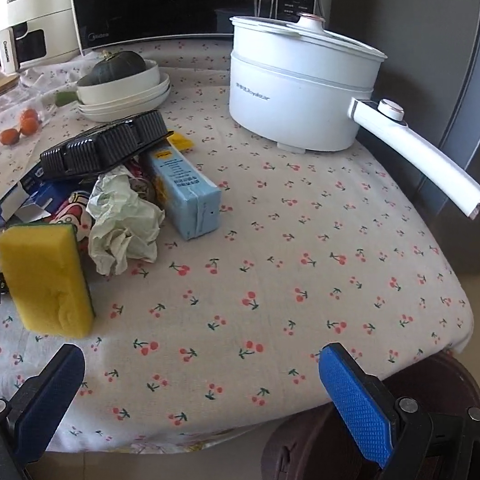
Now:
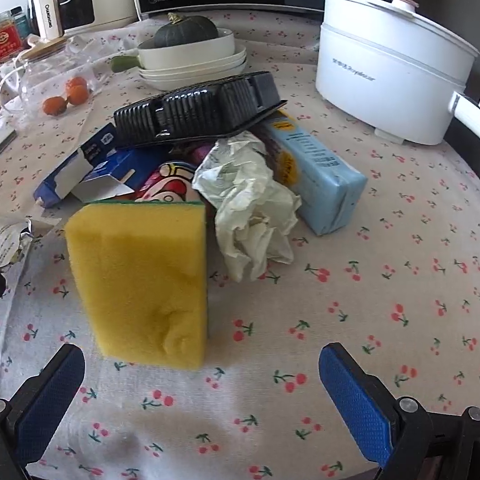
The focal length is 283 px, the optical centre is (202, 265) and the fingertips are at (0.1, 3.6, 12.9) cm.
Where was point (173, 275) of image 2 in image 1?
[53, 270]
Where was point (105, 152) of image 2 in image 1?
[38, 183]
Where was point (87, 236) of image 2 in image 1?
[6, 248]
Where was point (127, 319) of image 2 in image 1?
[35, 302]
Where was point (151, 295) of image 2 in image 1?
[44, 285]
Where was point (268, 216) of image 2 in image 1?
[128, 228]
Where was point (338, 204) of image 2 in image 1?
[193, 214]
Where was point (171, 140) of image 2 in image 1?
[75, 175]
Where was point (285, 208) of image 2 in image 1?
[147, 221]
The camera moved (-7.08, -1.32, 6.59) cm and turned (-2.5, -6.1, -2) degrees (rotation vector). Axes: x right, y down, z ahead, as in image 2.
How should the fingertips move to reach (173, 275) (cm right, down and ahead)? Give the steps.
Match in image 1: (53, 270)
Lens distortion: too large to triangulate
Depth ≈ 11.6 cm
Right of the camera = (x − centre x) × depth / focal length = (173 − 202) × 11.6 / 283 = -1.2 cm
Down from the camera = (y − centre y) × depth / focal length = (275 − 265) × 11.6 / 283 = 0.4 cm
Offset = (right, down, depth) − fingertips = (-1.2, 0.4, 11.6) − (0.1, 3.6, 12.9) = (-1.3, -3.2, -1.3) cm
Would the fingertips close on that exact spot? no
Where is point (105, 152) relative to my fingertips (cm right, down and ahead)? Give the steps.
Match in image 1: (38, 183)
Lens distortion: too large to triangulate
Depth ≈ 23.4 cm
Right of the camera ≈ -8.9 cm
Down from the camera ≈ -10.4 cm
Offset = (right, down, depth) − fingertips = (-8.9, -10.4, 23.4) − (0.1, 3.6, 12.9) = (-9.0, -14.0, 10.5) cm
Would the fingertips close on that exact spot? no
